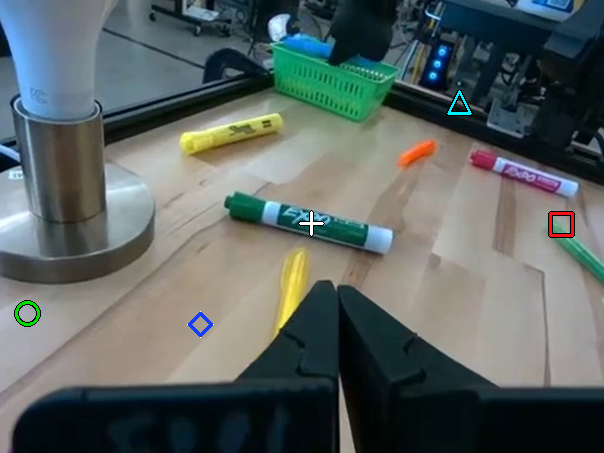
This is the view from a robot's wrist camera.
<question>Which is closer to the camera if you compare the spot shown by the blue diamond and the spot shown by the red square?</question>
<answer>The spot shown by the blue diamond</answer>
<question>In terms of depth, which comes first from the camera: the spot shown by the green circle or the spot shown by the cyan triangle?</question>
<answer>The spot shown by the green circle</answer>
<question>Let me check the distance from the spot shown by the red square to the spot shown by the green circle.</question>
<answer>44.2 cm</answer>
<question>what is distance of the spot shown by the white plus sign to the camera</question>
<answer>28.5 cm</answer>
